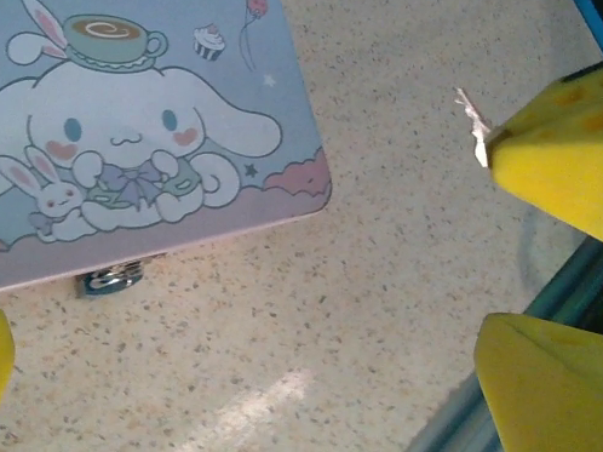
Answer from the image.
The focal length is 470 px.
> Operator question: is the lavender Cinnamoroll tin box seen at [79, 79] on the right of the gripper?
No.
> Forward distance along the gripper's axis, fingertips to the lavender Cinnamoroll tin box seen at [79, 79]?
3.5 in.
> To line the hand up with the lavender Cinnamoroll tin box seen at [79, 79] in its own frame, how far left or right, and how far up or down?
Left: 2.2 in, then up: 1.0 in.
